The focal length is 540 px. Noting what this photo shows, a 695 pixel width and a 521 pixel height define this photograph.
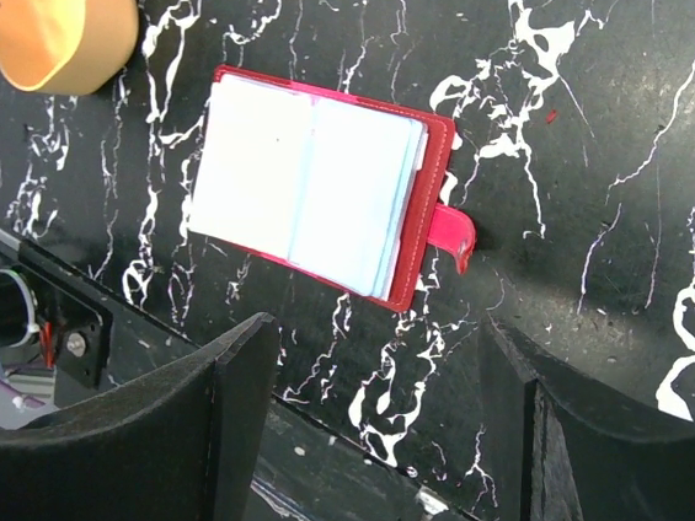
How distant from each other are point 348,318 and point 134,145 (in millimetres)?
202

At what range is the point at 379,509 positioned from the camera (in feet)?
1.045

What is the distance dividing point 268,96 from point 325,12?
5.5cm

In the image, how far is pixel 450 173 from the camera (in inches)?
10.44

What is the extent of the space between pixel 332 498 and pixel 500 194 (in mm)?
217

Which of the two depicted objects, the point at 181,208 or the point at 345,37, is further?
the point at 181,208

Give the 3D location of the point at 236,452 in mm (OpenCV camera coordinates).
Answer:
(-23, 40, 113)

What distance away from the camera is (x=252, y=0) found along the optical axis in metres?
0.316

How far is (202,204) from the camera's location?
0.326 metres

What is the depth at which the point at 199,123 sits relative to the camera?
35.1cm

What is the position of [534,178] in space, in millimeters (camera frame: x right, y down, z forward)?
(88, -38, 243)

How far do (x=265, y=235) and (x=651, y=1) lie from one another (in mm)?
226

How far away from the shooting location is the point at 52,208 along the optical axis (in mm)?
449

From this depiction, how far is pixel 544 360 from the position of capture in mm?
100

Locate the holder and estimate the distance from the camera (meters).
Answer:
(106, 38), 0.350 meters

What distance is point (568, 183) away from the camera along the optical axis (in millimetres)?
235

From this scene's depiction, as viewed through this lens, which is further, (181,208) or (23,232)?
(23,232)
